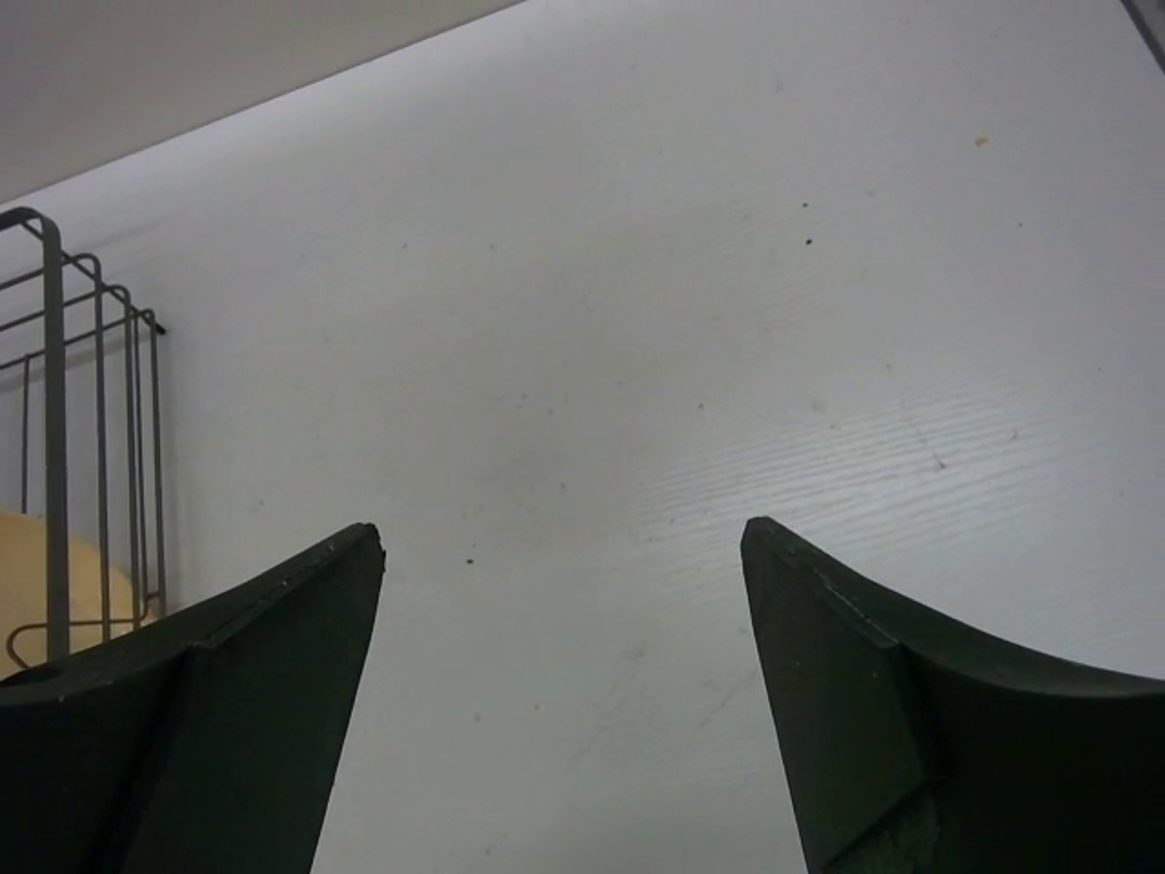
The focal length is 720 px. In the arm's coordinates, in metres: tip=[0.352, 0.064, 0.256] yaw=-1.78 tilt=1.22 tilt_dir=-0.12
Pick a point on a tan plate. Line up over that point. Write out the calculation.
Tan plate: at (22, 532)
Spot straight below the gripper: (687, 623)
Error right in the picture ≈ -0.329 m
Error up in the picture ≈ 0.047 m
Picture right, in the arm's axes = (cos(yaw), sin(yaw)) = (cos(-1.78), sin(-1.78)) = (-0.208, -0.978)
Picture up, in the arm's axes = (-sin(yaw), cos(yaw)) = (0.978, -0.208)
Move = error right × picture right + error up × picture up = -0.329 × (-0.208, -0.978) + 0.047 × (0.978, -0.208) = (0.114, 0.312) m
Goal = tip + move = (0.352, 0.064) + (0.114, 0.312) = (0.466, 0.376) m
Length of the move = √(0.114² + 0.312²) = 0.332 m
Lined up before the move (within 0.02 m)? 0.332 ≥ 0.02, so no
